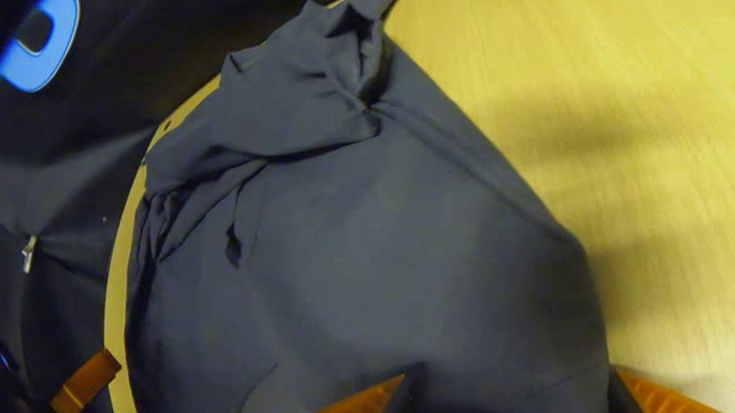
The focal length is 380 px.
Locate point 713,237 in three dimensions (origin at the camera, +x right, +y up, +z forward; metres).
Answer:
(0.148, -0.014, 0.106)

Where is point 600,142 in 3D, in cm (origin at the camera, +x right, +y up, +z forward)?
(12.1, 4.2, 16.2)

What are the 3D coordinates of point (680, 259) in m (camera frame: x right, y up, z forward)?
(0.132, -0.025, 0.112)

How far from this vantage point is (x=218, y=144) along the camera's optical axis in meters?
0.313

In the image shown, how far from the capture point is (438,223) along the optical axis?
0.195 meters

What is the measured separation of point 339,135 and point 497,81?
12.2cm

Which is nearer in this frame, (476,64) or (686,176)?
(686,176)

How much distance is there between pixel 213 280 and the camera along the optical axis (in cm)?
30.5

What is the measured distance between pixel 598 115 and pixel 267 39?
552 millimetres

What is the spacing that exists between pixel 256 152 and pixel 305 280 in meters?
0.134

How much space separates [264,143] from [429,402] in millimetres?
247

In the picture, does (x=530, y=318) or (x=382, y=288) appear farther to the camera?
(x=382, y=288)

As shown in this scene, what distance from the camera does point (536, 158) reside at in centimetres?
18.1

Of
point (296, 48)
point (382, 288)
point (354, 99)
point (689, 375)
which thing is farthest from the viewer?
point (296, 48)

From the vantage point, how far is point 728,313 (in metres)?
0.088

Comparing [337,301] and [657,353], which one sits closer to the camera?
[657,353]

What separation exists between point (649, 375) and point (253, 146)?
320 mm

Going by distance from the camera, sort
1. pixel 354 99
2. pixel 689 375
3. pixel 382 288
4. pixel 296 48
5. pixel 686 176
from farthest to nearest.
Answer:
pixel 296 48, pixel 354 99, pixel 382 288, pixel 686 176, pixel 689 375

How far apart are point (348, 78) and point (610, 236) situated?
0.240 meters

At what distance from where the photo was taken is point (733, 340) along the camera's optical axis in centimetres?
8.2

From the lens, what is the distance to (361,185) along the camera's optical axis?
0.246 metres

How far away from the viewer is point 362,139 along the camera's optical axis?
0.886 ft

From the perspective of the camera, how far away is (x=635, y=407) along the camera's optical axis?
0.079 m
